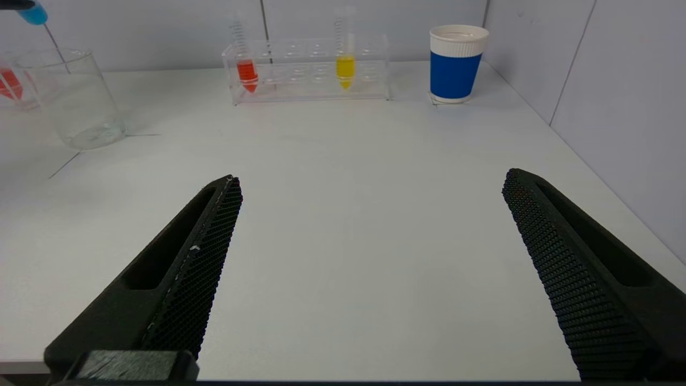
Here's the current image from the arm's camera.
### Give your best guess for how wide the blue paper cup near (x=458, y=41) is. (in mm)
About 63 millimeters.

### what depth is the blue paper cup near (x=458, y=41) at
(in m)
Depth: 0.440 meters.

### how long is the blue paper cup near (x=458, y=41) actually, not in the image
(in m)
That's around 0.107 meters.

